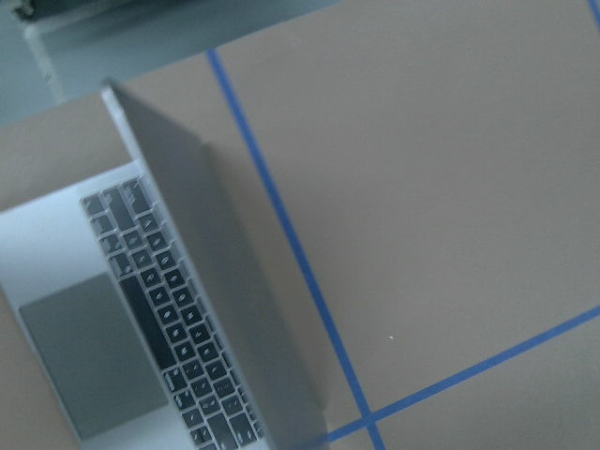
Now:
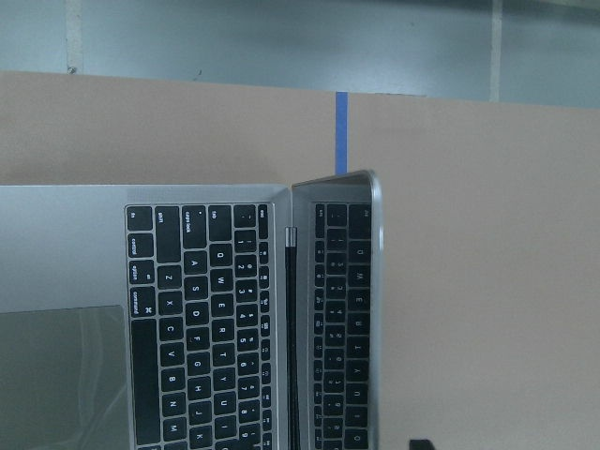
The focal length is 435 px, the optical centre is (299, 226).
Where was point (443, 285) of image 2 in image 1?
[422, 157]
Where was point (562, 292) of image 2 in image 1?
[545, 143]
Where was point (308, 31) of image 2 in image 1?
out of view
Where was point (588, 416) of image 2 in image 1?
[599, 259]
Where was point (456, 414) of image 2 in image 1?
[459, 274]
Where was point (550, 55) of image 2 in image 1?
out of view
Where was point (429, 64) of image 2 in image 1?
out of view
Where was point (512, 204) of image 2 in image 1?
[475, 68]
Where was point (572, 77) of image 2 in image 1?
out of view
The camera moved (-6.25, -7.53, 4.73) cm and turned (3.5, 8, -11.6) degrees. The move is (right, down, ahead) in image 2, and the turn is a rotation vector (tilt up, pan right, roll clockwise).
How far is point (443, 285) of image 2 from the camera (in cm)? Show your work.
In image 1: (422, 157)
Lens distortion: small
Without the rotation = (422, 157) rotated by (-3.5, -8, 11.6) degrees = (367, 205)
Disparity in y = 205 − 285 = -80 px
Pixels from centre = 205 − 226 = -21 px
Depth = (focal length × move down − pixels from centre × move ahead) ÷ disparity = (435 × (-7.53) − (-21) × 4.73) ÷ (-80) = (-3275.55 − (-99.33)) ÷ (-80) = -3176.22 ÷ (-80) = 39.7 cm
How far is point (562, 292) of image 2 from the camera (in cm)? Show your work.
In image 1: (545, 143)
Lens distortion: small
Without the rotation = (545, 143) rotated by (-3.5, -8, 11.6) degrees = (477, 216)
Disparity in x = 477 − 562 = -85 px
Pixels from centre = 477 − 299 = 178 px
Depth = (focal length × move right − pixels from centre × move ahead) ÷ disparity = (435 × (-6.25) − 178 × 4.73) ÷ (-85) = (-2718.75 − 841.94) ÷ (-85) = -3560.69 ÷ (-85) = 41.9 cm
